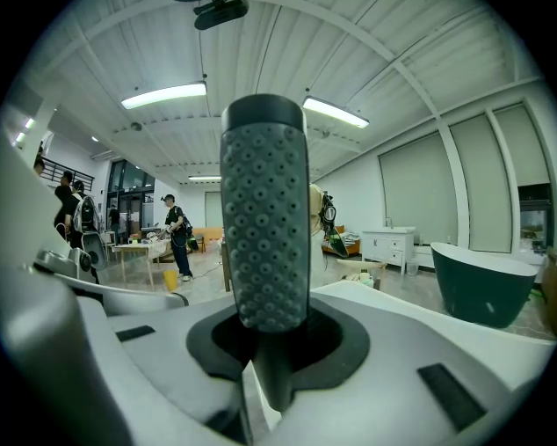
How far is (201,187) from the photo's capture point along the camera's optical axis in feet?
15.61

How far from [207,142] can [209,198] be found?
264.9 centimetres

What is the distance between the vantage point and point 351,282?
31.29 inches

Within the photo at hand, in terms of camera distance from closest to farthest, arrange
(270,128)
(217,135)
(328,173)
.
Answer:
(270,128)
(217,135)
(328,173)

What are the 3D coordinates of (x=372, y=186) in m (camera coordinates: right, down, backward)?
(2.354, -0.940, -2.878)

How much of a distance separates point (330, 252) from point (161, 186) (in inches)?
249.81

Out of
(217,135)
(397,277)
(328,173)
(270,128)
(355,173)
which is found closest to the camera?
(270,128)

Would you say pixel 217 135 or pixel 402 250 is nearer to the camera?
pixel 402 250

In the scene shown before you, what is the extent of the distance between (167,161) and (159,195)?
63.00 inches

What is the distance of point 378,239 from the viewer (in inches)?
89.81

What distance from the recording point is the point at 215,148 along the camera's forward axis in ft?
9.48

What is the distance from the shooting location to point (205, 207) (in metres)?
4.84

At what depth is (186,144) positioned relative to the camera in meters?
2.50

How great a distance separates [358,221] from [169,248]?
454.9 centimetres

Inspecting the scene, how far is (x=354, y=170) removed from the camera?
10.977 ft

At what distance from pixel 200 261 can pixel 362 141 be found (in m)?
5.41

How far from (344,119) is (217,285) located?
341.9 centimetres

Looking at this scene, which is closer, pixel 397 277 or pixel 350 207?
pixel 397 277

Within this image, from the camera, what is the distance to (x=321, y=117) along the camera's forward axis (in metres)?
2.03

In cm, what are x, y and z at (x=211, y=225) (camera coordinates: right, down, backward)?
(-264.1, 10.0, -491.7)

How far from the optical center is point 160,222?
13.113 ft

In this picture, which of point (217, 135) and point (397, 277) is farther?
point (217, 135)

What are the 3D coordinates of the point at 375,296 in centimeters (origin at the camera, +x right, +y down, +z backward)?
(54.5, 41.5, -58.8)
